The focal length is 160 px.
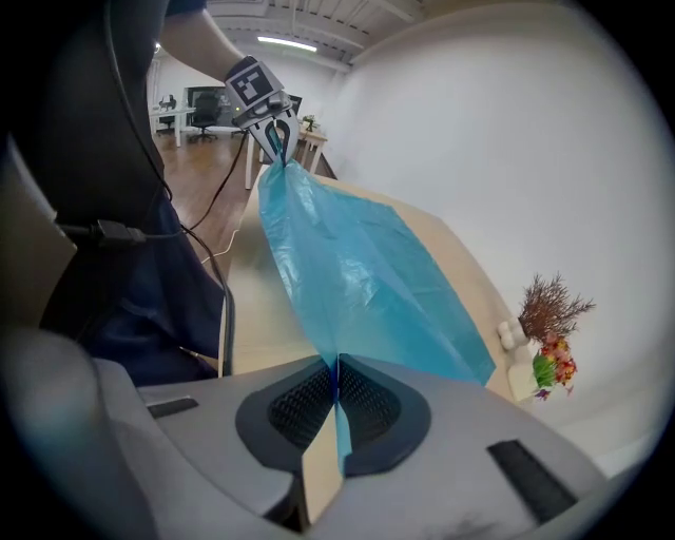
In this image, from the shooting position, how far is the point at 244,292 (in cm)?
20.0

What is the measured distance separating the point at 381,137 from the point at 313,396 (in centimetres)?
218.3

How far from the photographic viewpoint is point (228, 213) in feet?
4.698

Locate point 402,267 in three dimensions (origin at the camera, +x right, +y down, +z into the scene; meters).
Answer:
(0.154, -0.010, 0.366)

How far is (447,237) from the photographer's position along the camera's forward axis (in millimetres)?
688

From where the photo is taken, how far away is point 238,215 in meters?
1.461

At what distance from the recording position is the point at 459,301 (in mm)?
374

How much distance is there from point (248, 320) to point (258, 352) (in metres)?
0.044

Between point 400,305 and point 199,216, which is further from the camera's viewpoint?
point 199,216

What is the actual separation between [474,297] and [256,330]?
599 mm

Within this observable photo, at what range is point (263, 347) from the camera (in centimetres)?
16.9

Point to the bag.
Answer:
(348,265)

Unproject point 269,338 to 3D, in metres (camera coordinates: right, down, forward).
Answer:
(-0.085, 0.082, 0.178)

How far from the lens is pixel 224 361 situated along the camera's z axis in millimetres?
142

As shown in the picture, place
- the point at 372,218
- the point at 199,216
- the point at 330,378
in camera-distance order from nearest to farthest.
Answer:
the point at 330,378 < the point at 372,218 < the point at 199,216

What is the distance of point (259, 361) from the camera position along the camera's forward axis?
15.8 cm

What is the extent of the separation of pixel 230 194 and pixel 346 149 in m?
1.945

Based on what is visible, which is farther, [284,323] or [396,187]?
[396,187]
